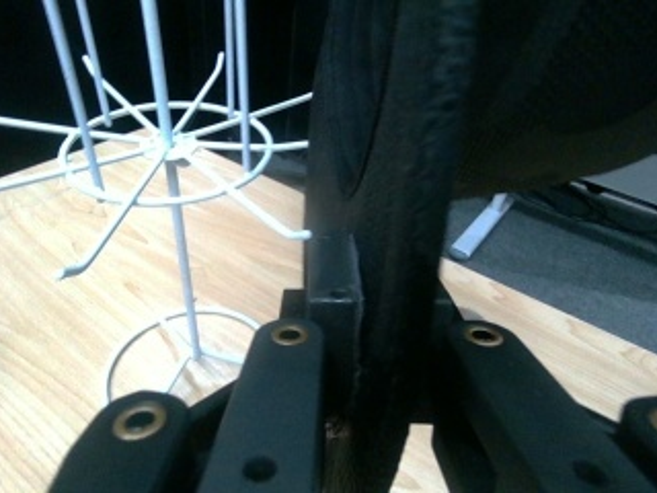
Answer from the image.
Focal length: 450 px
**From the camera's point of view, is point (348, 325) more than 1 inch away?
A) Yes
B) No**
A

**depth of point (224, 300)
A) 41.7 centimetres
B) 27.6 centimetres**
A

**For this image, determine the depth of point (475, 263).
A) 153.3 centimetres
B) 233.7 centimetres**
A

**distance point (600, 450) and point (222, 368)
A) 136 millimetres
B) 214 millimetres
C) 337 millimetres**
C

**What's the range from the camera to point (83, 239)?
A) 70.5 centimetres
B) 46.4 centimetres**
B

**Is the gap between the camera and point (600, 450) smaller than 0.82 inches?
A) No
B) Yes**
A

